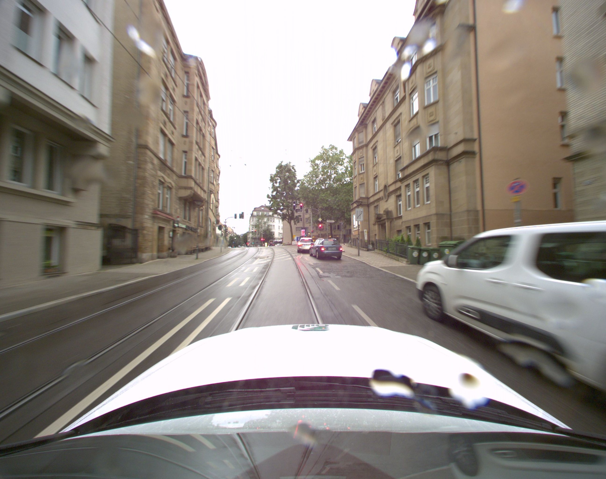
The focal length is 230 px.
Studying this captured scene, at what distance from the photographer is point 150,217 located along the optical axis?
47.2 feet

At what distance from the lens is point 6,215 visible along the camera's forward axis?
6.80 m

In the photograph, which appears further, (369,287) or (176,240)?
(176,240)

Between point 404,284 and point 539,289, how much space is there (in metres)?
5.31

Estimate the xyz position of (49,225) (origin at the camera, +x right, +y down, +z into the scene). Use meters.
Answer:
(-9.50, -0.45, 8.37)

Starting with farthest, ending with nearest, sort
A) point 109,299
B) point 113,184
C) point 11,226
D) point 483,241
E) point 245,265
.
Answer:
point 113,184 → point 245,265 → point 11,226 → point 109,299 → point 483,241

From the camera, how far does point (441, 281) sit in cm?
410

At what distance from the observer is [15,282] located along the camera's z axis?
7.02 metres

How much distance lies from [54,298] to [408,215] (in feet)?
60.0

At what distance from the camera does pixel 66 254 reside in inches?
343

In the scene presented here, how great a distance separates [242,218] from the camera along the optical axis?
143 feet

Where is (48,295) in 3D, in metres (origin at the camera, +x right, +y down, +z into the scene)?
(-6.56, 1.44, 5.74)

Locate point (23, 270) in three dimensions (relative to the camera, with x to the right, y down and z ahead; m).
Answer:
(-9.08, 1.01, 7.25)

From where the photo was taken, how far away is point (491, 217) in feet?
42.0

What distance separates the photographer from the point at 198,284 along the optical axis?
7.50 meters

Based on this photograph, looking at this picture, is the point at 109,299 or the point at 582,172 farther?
the point at 582,172

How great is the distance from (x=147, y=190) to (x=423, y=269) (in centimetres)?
1578

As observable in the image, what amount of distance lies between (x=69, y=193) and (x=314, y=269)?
1023 centimetres

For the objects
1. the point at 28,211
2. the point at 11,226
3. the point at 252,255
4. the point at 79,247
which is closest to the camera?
the point at 11,226

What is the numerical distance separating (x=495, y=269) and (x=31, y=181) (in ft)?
43.1

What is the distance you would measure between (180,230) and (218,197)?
26.7m

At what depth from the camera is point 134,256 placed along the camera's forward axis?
13.3 metres

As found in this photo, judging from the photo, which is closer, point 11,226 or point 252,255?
point 11,226
